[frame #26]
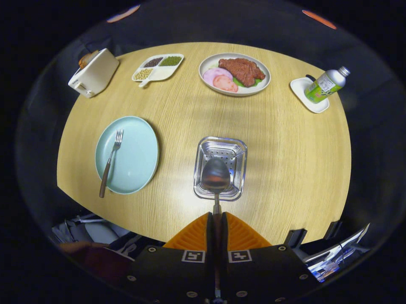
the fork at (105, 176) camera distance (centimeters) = 27.4
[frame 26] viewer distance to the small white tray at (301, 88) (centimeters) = 29.7
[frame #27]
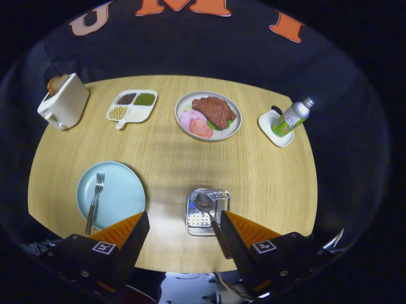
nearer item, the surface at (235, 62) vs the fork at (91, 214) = fork at (91, 214)
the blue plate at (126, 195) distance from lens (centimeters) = 28.8
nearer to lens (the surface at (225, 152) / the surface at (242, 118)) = surface at (225, 152)
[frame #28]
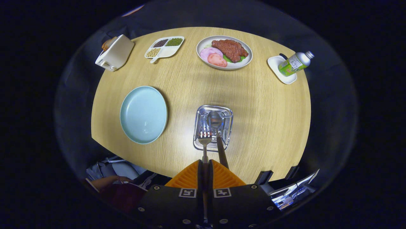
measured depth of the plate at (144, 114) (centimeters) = 30.6
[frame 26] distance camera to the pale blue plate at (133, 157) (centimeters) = 31.1
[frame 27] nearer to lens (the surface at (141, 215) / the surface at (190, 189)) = surface at (141, 215)
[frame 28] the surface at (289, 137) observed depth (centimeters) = 28.0
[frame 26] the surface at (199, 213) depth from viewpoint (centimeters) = 27.8
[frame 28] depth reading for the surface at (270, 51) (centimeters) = 29.0
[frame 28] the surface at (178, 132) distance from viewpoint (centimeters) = 30.4
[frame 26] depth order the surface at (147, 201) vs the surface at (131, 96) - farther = surface at (131, 96)
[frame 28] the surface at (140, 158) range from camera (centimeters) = 30.8
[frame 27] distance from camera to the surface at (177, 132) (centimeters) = 38.8
